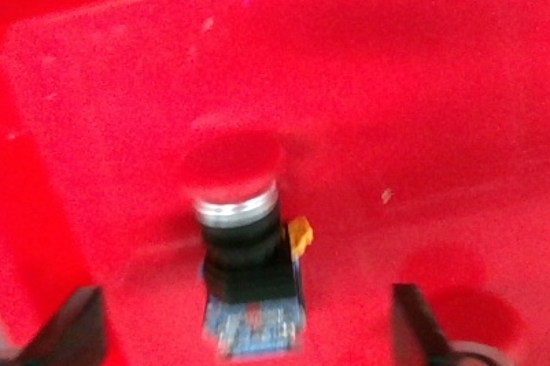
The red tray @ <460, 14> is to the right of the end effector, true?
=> Yes.
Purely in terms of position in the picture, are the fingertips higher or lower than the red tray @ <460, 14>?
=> The fingertips are lower in the picture.
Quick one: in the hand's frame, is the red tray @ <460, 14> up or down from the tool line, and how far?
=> Move the gripper 3.8 in up.
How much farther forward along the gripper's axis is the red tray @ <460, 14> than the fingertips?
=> 1.1 in ahead.
